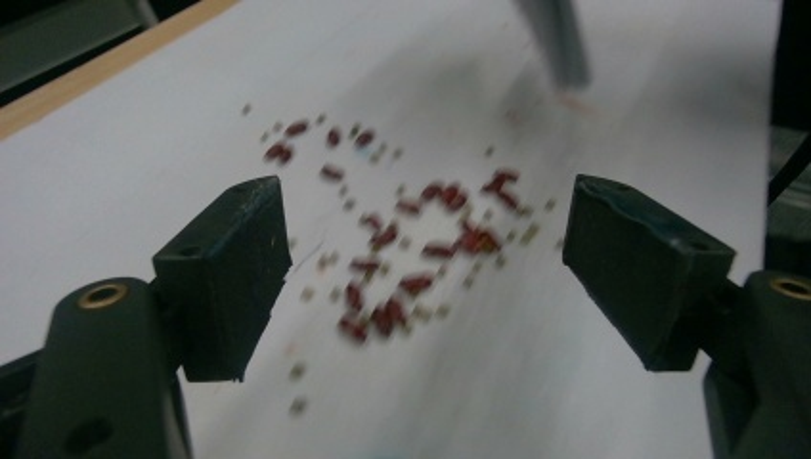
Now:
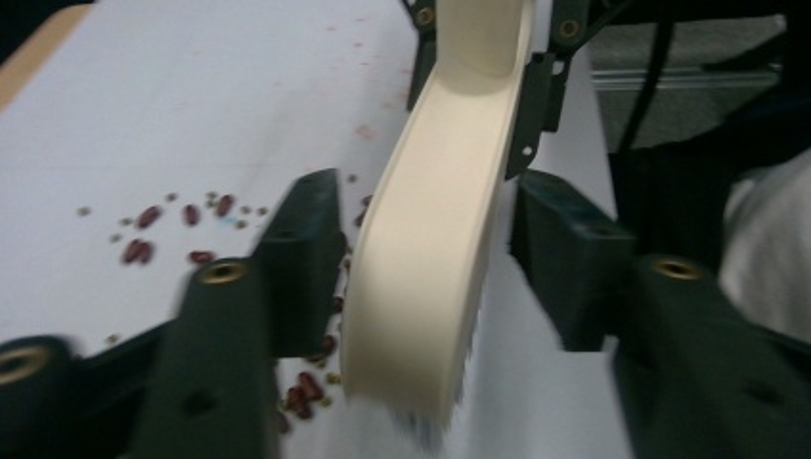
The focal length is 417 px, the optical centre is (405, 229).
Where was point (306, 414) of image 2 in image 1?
[390, 332]
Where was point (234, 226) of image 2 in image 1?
[368, 159]
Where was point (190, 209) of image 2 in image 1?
[333, 132]
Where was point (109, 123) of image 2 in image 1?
[287, 49]
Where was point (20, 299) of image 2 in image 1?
[177, 159]
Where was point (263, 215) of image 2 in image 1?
[395, 157]
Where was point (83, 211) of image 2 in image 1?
[245, 109]
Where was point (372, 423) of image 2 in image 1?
[449, 364]
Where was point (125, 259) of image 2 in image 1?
[268, 155]
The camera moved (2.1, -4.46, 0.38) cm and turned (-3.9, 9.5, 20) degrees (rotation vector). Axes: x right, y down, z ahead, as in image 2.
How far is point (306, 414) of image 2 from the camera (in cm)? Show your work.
Same point in image 1: (390, 332)
Lens distortion: small
Corrected for the turn = (390, 332) rotated by (3.9, -9.5, -20) degrees = (353, 315)
Disparity in y = 315 − 414 = -99 px
Pixels from centre = 315 − 229 = 86 px
Depth = (focal length × move down − pixels from centre × move ahead) / disparity = (417 × (-4.46) − 86 × 0.38) / (-99) = (-1859.82 − 32.68) / (-99) = -1892.5 / (-99) = 19.1 cm
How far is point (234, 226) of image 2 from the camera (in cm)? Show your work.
Same point in image 1: (368, 159)
Lens distortion: small
Corrected for the turn = (368, 159) rotated by (3.9, -9.5, -20) degrees = (269, 157)
Disparity in y = 157 − 226 = -69 px
Pixels from centre = 157 − 229 = -72 px
Depth = (focal length × move down − pixels from centre × move ahead) / disparity = (417 × (-4.46) − (-72) × 0.38) / (-69) = (-1859.82 − (-27.36)) / (-69) = -1832.46 / (-69) = 26.6 cm
